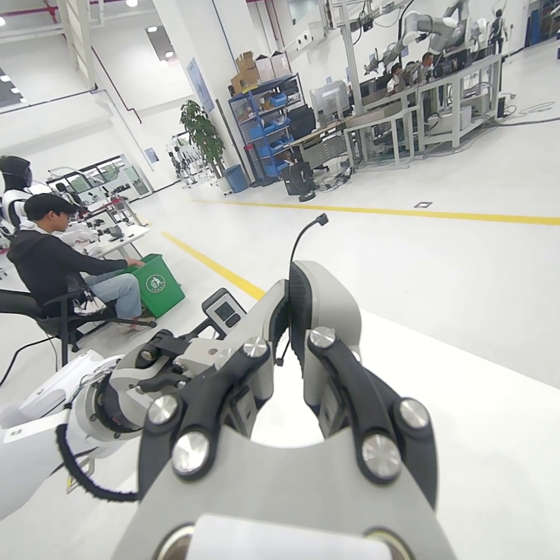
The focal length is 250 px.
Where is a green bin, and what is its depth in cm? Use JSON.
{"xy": [160, 290], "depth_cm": 218.6}
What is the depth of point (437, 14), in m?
3.19
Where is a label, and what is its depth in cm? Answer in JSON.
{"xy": [233, 554], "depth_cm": 4.3}
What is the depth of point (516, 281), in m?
1.28
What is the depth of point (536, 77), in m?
4.37
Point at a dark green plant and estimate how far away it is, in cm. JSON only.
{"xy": [195, 120], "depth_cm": 483.0}
